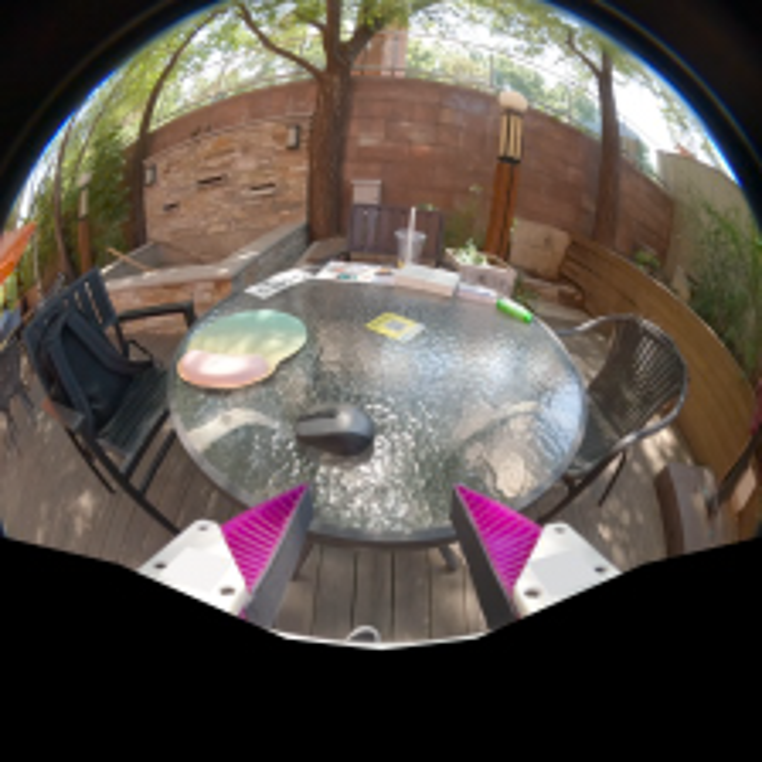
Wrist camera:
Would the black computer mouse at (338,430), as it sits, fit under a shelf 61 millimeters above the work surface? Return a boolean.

True

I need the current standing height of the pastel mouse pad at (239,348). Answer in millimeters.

23 millimeters.

